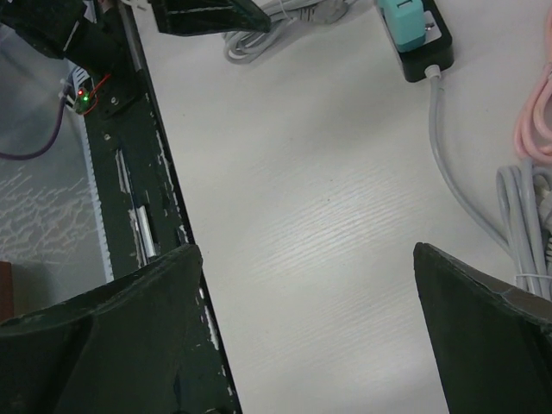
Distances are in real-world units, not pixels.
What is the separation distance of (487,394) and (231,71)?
460 mm

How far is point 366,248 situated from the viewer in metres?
0.34

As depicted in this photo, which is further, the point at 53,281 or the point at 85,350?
the point at 53,281

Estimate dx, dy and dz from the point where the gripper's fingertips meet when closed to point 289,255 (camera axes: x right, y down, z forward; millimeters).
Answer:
(2, 32, 227)

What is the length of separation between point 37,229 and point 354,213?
469 mm

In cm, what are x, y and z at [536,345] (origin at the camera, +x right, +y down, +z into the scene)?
(4.8, 2.6, 6.4)

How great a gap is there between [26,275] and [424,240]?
1.757 ft

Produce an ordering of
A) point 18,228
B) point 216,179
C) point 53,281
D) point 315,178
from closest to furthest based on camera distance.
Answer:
point 315,178
point 216,179
point 53,281
point 18,228

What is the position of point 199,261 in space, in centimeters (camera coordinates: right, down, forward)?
(-3.1, 2.3, 15.8)

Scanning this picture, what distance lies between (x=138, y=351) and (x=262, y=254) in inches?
11.44

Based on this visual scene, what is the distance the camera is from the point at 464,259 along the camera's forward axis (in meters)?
0.30

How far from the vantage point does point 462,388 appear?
98 mm

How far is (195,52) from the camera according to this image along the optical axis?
51.5 cm

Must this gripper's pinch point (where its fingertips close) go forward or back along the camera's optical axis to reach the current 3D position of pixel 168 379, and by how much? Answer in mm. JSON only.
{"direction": "back", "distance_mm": 28}

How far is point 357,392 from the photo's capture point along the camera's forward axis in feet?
1.03

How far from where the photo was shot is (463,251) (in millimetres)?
302

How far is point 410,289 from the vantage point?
31.4 centimetres

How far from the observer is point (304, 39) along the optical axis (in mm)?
435

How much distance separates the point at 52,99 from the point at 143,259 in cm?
36.2

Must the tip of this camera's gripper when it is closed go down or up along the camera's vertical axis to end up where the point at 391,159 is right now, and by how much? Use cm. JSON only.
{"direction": "up", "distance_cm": 6.3}

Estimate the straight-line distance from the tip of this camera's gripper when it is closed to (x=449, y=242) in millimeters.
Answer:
212

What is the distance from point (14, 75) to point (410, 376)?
0.81m

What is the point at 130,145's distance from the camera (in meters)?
0.52

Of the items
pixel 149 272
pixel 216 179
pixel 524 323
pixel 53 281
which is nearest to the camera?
pixel 524 323

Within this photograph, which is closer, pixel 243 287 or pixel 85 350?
pixel 85 350

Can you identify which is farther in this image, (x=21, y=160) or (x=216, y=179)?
(x=21, y=160)

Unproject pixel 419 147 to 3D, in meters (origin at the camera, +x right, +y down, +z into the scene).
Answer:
(0.136, -0.057, 0.342)
